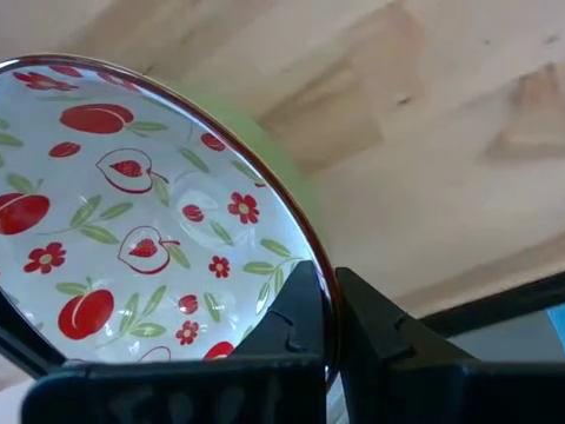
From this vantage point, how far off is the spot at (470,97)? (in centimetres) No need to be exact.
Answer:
~13 cm
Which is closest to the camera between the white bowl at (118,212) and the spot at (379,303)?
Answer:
the spot at (379,303)
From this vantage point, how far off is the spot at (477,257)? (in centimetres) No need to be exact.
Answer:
~17 cm
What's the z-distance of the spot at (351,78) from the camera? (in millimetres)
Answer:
~136 mm
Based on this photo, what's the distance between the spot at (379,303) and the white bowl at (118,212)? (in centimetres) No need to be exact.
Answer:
~11 cm
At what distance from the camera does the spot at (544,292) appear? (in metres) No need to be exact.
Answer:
~0.18 m
